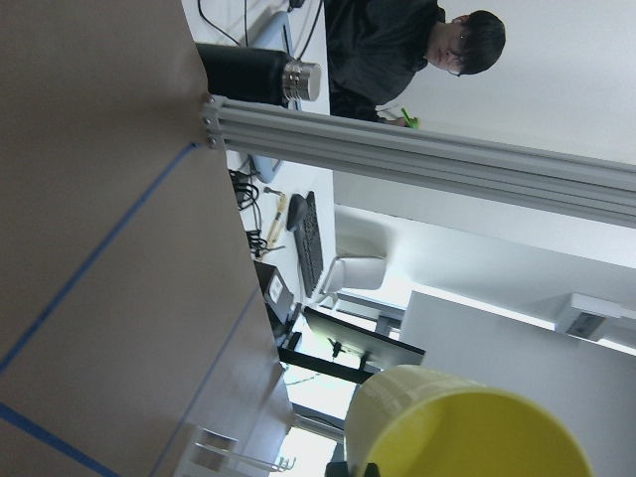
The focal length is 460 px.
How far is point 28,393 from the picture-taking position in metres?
0.391

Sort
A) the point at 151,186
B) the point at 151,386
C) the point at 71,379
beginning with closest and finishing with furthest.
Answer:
the point at 71,379 < the point at 151,186 < the point at 151,386

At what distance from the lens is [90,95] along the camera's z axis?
0.395 metres

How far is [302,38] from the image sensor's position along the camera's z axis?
1.060 m

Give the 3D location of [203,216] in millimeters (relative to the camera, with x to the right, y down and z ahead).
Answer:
(-146, -32, 585)

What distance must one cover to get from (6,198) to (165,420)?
36.6 cm

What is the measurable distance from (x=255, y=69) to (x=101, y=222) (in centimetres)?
28.9

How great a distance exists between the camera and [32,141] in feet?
1.161

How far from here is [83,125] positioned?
15.53 inches

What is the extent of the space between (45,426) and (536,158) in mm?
539

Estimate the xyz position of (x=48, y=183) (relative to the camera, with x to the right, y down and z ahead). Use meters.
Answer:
(-0.219, -0.047, 0.373)

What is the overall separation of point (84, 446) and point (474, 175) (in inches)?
19.19

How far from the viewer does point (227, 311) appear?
0.692 m

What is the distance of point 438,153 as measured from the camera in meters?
0.493

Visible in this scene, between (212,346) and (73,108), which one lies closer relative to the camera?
(73,108)

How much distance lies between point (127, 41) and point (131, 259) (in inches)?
8.34

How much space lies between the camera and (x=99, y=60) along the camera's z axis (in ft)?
1.303

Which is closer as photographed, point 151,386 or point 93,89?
point 93,89

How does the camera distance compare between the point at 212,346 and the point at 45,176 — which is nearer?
the point at 45,176

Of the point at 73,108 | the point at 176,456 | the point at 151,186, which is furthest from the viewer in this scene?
the point at 176,456

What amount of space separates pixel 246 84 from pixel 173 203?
0.633 ft

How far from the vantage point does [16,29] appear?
12.83 inches

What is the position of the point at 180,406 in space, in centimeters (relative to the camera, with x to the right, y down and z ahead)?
(-18.6, 22.3, 62.2)
